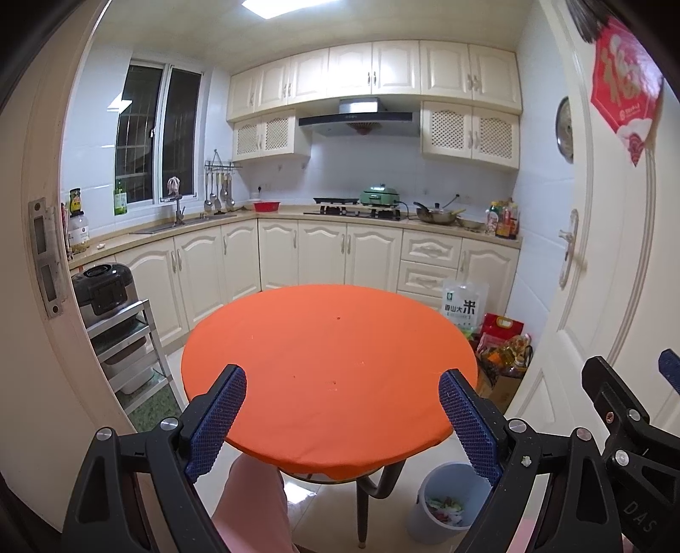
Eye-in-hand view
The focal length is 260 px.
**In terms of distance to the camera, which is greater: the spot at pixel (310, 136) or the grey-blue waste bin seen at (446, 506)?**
The spot at pixel (310, 136).

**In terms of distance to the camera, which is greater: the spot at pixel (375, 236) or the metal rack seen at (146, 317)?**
The spot at pixel (375, 236).

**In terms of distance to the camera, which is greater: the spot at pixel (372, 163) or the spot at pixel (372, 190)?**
The spot at pixel (372, 163).

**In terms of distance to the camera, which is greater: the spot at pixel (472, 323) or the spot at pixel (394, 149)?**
The spot at pixel (394, 149).

